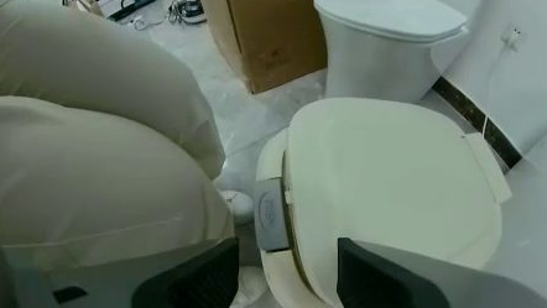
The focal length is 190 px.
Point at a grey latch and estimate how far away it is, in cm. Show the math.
Location: (269, 197)
Edges: (265, 179), (274, 250)
Size in the image = √((274 - 265)² + (250 - 179)²) = 72 px
True size ≈ 6.2 cm
Distance = focal length × true size / size in the image = 190 × 6.2 / 72 = 16.4 cm
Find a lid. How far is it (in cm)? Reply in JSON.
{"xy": [385, 8], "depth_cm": 35.8}
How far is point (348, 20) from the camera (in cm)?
33.2
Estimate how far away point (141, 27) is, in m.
1.456
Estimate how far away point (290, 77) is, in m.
0.785
